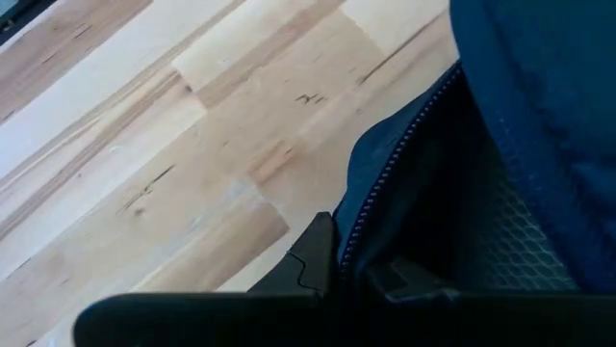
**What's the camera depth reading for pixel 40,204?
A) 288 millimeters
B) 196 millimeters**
B) 196 millimeters

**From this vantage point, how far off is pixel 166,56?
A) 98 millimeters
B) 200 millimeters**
B) 200 millimeters

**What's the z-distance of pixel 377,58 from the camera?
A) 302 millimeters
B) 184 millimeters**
B) 184 millimeters

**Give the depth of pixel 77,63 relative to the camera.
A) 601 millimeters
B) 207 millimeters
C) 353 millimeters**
B) 207 millimeters

